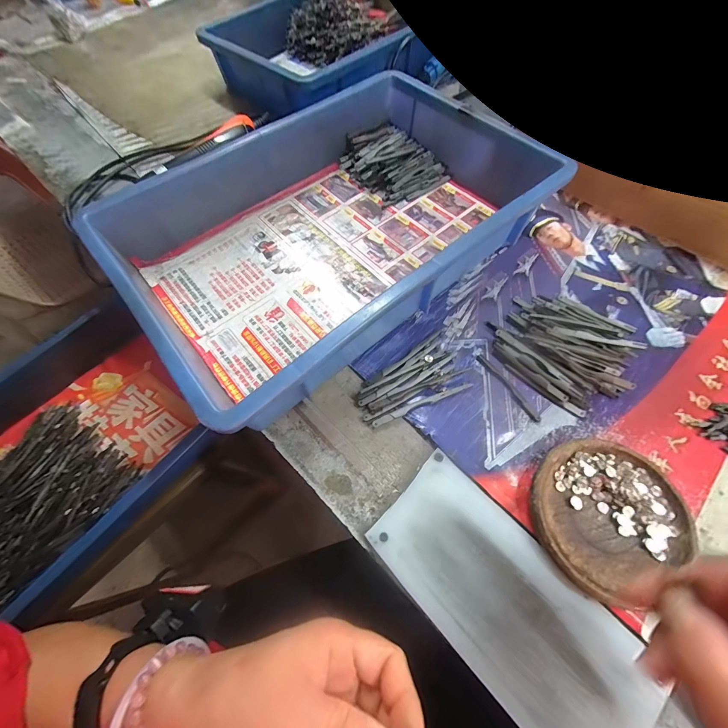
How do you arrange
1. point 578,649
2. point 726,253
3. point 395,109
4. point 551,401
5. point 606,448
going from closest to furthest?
point 578,649 < point 606,448 < point 551,401 < point 726,253 < point 395,109

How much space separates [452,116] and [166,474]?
56.0cm

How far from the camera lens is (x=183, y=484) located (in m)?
0.44

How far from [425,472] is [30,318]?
0.87 metres

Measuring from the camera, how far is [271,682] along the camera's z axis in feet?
0.54

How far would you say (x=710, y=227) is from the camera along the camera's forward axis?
0.36 meters

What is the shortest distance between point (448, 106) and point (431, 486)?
441 mm

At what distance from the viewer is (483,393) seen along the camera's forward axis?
30.3 centimetres

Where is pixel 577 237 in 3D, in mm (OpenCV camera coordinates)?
(263, -156, 394)

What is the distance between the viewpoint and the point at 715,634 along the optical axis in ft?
0.43

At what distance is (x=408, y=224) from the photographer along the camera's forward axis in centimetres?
40.6

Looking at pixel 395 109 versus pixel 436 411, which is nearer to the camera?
pixel 436 411

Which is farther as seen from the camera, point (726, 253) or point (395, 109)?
point (395, 109)

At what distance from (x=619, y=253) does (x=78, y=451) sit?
74.3cm

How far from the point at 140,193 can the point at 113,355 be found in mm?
307

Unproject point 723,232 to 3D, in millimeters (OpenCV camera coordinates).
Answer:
(401, -146, 356)

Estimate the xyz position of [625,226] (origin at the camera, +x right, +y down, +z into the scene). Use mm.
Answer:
(328, -172, 400)

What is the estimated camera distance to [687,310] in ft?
1.13

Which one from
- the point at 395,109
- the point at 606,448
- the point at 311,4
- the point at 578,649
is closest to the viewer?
the point at 578,649

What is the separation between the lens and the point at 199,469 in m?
0.45

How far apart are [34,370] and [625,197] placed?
836 millimetres

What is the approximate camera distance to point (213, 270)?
37.4 cm

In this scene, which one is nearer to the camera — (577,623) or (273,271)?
(577,623)
